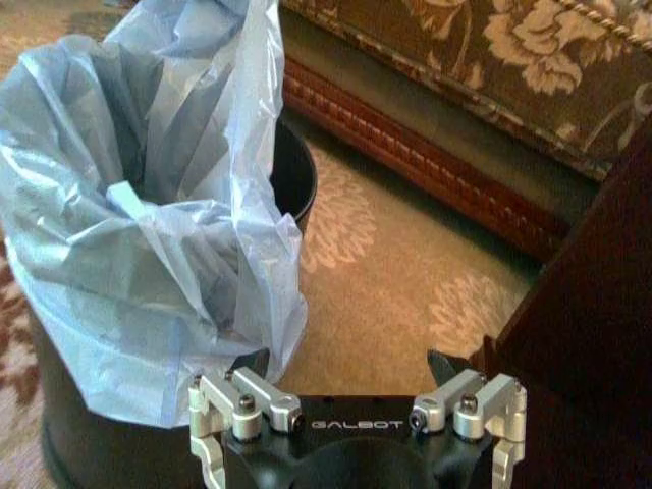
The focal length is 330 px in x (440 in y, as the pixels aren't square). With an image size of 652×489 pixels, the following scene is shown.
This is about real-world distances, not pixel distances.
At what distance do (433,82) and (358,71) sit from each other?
19.8cm

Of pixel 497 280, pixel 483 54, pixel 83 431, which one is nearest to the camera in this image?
pixel 83 431

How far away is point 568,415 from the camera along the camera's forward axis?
49.9cm

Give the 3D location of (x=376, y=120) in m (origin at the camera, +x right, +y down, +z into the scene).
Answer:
(0.116, -0.241, 0.816)

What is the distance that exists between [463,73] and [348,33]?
0.795 ft

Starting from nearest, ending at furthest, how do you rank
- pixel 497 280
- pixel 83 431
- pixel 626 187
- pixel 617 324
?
1. pixel 83 431
2. pixel 626 187
3. pixel 617 324
4. pixel 497 280

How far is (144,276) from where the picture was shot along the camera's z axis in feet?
0.59

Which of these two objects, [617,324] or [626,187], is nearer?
[626,187]

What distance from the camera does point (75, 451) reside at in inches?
10.91

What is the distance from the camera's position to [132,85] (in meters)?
0.29

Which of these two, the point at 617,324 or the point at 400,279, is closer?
the point at 617,324

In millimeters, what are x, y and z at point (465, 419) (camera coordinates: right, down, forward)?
(48, 44, 116)

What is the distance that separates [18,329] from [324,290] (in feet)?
1.37

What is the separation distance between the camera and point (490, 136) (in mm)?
750

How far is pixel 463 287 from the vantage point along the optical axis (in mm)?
764

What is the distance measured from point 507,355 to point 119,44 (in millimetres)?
579

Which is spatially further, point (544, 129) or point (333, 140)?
point (333, 140)

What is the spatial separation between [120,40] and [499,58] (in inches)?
24.27

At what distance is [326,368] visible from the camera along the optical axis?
1.641 feet

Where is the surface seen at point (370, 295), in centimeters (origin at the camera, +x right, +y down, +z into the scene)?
(7.9, 6.4, 63.9)

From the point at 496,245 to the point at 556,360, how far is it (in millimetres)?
501

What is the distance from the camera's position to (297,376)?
0.48 meters

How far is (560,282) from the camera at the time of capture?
45.3 cm
